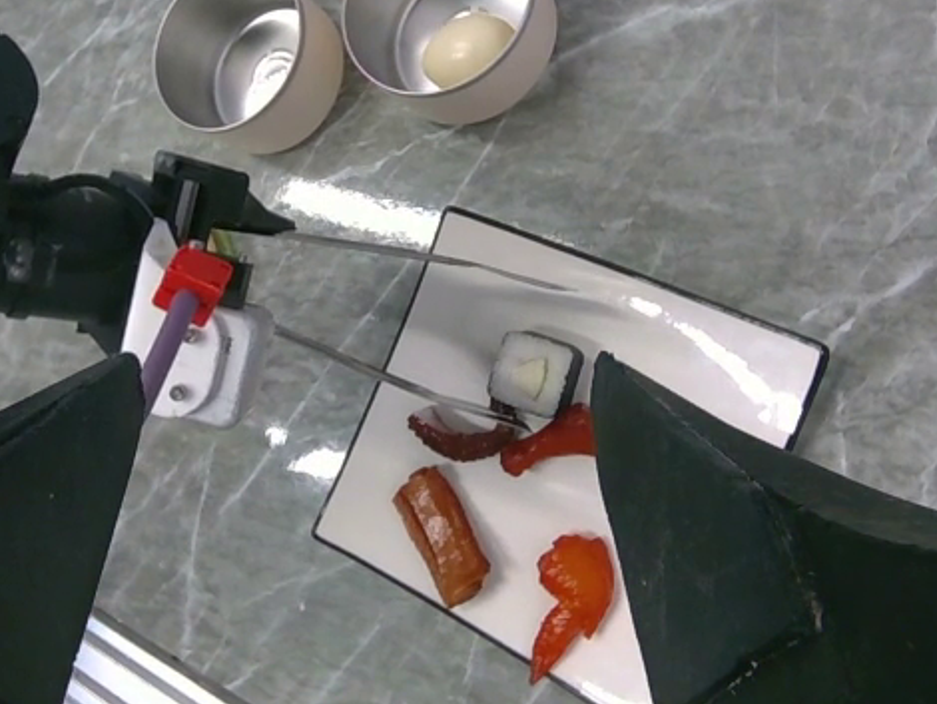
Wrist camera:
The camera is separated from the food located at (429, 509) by 0.44 m.
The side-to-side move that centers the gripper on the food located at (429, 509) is 0.03 m right.
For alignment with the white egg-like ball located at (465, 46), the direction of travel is right.
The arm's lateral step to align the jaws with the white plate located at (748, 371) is 0.18 m right.
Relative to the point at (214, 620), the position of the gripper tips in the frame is higher.
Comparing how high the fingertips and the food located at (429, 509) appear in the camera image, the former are higher.
